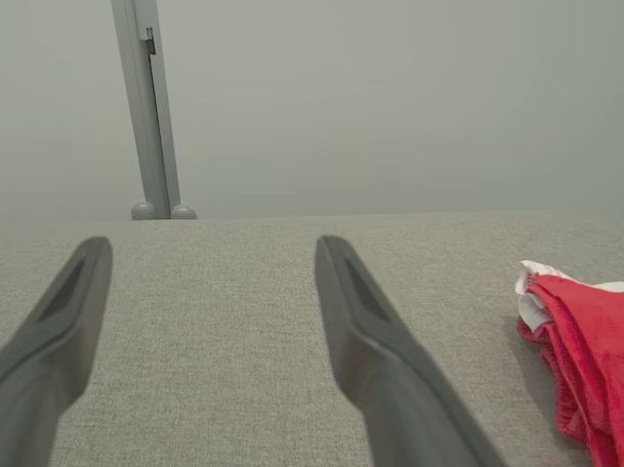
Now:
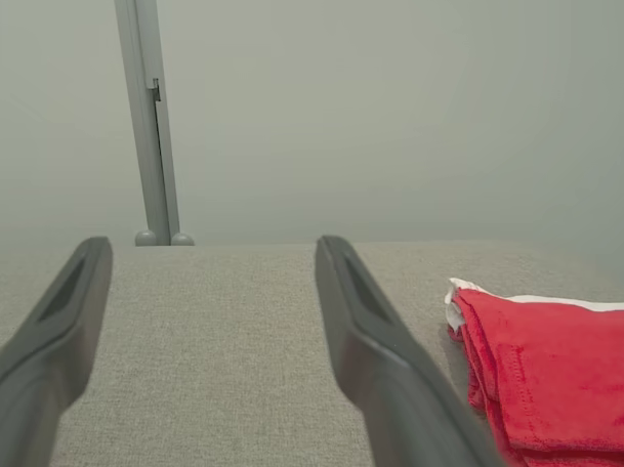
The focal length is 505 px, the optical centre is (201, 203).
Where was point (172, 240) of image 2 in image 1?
[172, 212]
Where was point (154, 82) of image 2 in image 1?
[147, 33]
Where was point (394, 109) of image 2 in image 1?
[423, 60]
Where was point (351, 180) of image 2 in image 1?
[372, 143]
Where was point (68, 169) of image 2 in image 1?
[54, 135]
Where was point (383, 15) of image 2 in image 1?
out of view
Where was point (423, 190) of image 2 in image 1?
[453, 154]
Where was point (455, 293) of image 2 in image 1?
[531, 280]
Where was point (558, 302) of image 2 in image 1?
out of view
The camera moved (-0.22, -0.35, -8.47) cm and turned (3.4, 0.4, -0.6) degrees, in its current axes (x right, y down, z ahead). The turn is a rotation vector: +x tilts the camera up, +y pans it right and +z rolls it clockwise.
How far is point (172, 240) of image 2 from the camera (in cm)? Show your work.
In image 1: (172, 212)
Lens distortion: small
With the camera's turn undone = (172, 212) rotated by (-3.4, -0.4, 0.6) degrees = (168, 242)
Disparity in x = 168 - 172 = -4 px, too small to triangulate
Estimated depth ~ 87.7 cm
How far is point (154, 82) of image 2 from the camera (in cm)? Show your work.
In image 1: (147, 33)
Lens distortion: small
With the camera's turn undone = (147, 33) rotated by (-3.4, -0.4, 0.6) degrees = (146, 65)
Disparity in y = 65 - 82 = -17 px
Pixels from centre = 65 - 203 = -138 px
Depth = (focal length * move down - pixels from centre * move ahead) / disparity = (505 * (-0.35) - (-138) * (-8.47)) / (-17) = (-176.75 - 1168.86) / (-17) = -1345.61 / (-17) = 79.2 cm
